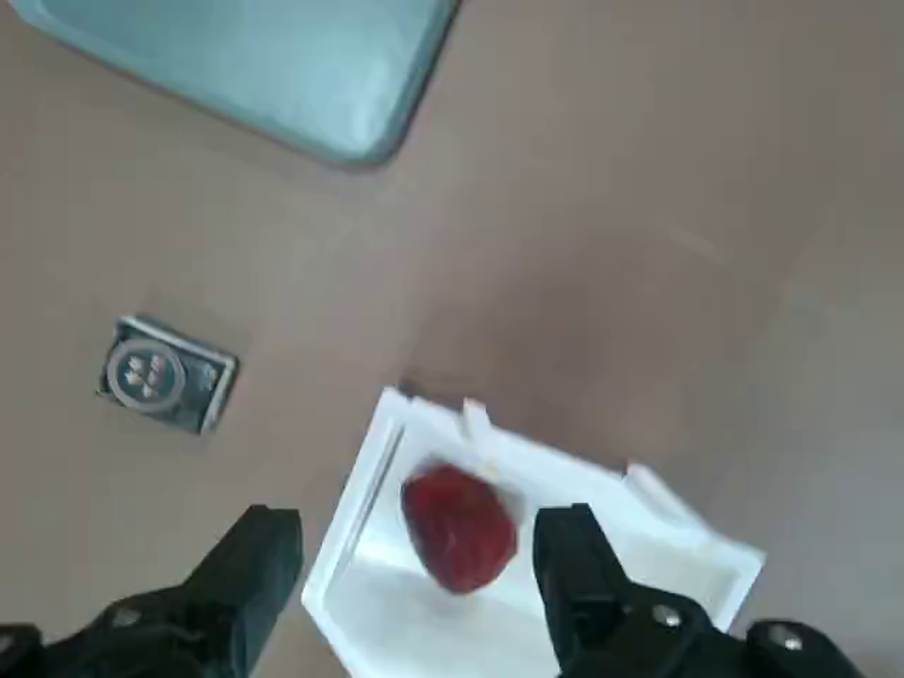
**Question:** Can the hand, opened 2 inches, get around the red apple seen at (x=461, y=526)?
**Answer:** no

